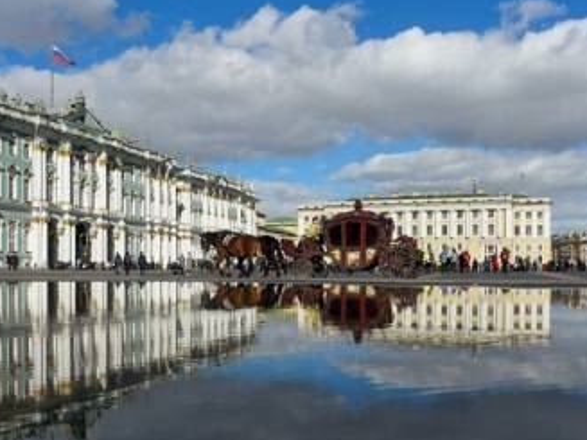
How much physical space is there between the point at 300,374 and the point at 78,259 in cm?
6725

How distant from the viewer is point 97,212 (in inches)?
2904

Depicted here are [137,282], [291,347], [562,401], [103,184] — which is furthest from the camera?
[103,184]

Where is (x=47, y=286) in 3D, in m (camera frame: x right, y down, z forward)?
(-8.83, 2.39, 25.61)

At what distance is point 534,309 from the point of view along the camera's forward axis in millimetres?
14588

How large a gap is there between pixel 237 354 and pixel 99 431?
3606 mm

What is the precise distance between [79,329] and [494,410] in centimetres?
643

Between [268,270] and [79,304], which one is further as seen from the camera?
[268,270]

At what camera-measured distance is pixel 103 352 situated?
25.0 ft

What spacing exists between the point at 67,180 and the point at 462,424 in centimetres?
6897

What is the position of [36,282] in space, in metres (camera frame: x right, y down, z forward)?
(-10.59, 2.59, 29.41)

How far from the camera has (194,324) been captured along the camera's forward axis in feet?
36.0

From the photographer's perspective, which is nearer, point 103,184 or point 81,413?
point 81,413

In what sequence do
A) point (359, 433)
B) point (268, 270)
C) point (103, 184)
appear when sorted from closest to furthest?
point (359, 433)
point (268, 270)
point (103, 184)

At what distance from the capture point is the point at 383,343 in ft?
28.8

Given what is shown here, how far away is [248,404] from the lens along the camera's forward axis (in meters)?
5.18

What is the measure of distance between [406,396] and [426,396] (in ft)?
0.51

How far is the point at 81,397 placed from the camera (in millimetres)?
5260

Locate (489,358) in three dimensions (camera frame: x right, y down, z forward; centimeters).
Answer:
(206, 147, 778)

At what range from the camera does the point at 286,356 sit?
7.66m

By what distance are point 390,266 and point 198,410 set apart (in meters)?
27.5

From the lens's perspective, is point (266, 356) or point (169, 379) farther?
point (266, 356)

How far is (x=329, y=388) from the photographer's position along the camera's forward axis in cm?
588
